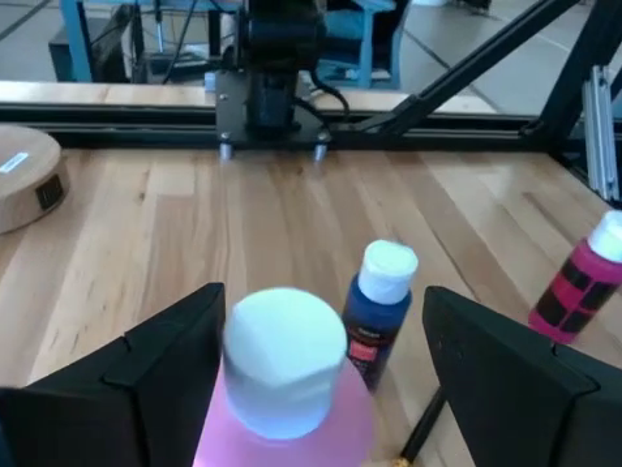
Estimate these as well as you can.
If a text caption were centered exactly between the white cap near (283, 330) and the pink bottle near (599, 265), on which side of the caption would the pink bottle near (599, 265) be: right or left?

right

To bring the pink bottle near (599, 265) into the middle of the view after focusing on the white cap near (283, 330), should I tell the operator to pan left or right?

right

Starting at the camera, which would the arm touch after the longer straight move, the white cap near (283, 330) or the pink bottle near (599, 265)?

the pink bottle

